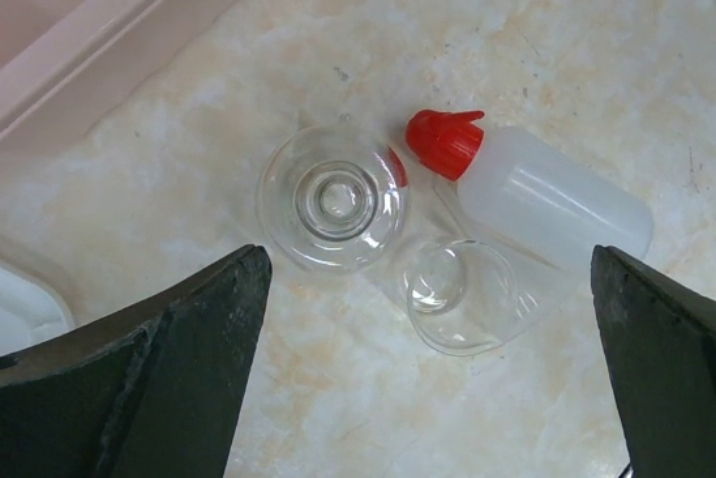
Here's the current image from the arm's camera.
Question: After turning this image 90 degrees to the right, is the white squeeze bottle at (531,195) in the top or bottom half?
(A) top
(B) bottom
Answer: B

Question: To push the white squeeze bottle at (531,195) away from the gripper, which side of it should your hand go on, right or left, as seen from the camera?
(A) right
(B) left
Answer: B

